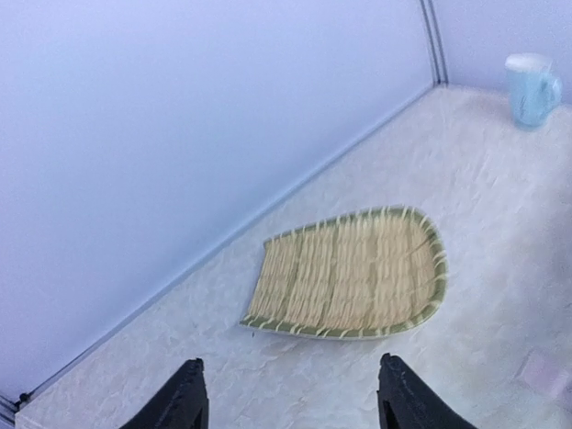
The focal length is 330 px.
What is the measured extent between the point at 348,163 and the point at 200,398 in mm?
502

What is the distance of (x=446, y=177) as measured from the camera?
1.406 ft

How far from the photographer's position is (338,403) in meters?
0.250

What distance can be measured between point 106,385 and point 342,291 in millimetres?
335

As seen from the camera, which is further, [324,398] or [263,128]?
[263,128]

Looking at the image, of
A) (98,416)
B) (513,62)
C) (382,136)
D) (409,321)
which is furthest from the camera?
(382,136)

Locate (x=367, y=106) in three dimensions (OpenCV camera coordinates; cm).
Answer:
(16.5, -21.8, 61.7)

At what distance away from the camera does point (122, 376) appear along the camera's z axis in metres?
0.352

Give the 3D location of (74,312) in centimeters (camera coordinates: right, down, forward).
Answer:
(-32.6, 15.2, 41.2)

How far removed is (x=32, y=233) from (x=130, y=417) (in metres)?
0.271

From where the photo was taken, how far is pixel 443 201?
395mm

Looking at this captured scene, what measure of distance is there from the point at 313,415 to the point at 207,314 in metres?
0.195

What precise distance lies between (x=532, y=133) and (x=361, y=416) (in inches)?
19.88

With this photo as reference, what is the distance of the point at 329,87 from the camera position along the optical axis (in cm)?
55.1

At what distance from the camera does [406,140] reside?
0.543m

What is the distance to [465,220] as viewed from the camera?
35.6 cm

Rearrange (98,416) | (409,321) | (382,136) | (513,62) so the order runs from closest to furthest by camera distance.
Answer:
(409,321), (98,416), (513,62), (382,136)

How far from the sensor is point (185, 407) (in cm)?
6.9

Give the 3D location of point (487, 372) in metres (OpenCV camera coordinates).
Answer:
(0.172, 0.135, 0.216)

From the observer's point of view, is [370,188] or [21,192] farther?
[370,188]

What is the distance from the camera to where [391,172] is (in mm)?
486

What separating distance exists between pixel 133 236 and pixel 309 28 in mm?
439

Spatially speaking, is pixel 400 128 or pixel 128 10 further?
pixel 400 128
